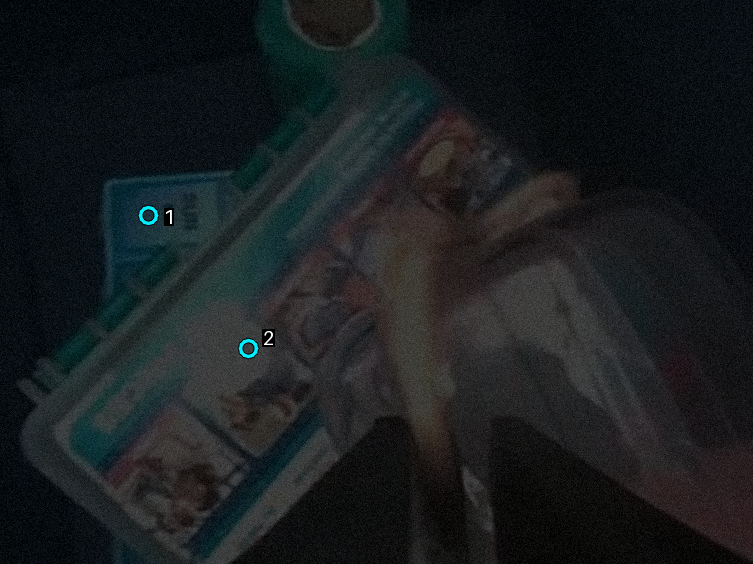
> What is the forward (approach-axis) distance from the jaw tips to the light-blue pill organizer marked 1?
Approx. 14.3 cm
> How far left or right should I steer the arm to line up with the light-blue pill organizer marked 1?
8.5 cm left
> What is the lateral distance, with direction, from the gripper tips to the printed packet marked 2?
4.3 cm left
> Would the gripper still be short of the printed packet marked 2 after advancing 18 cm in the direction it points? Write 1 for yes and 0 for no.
0
